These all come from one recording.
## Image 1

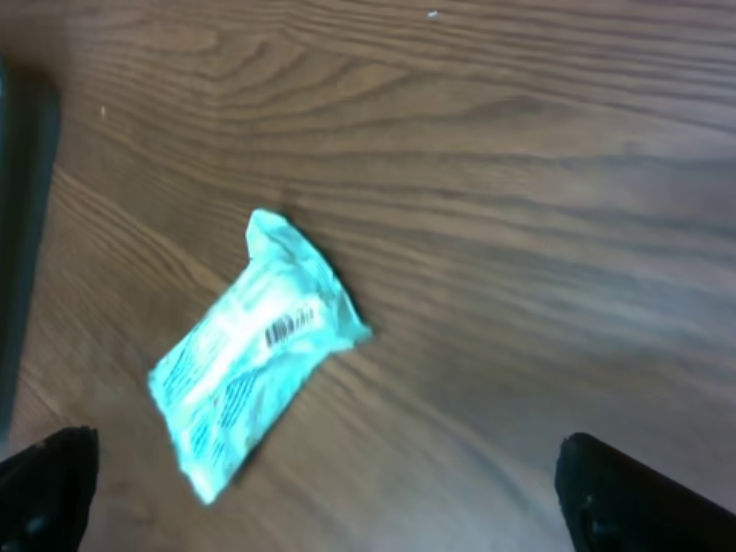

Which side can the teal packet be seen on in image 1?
left

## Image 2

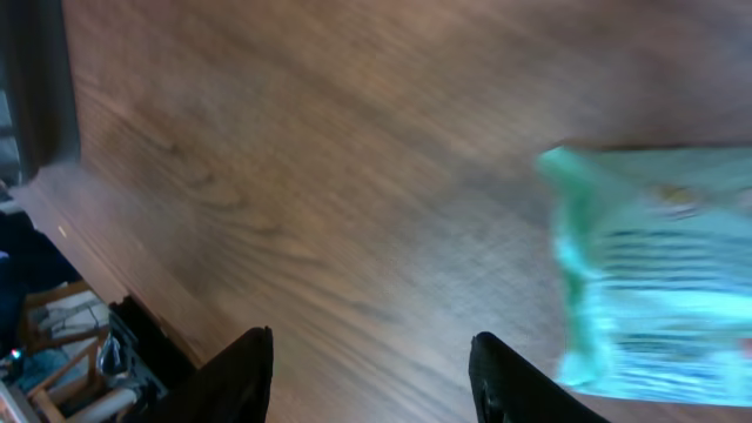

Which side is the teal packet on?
right

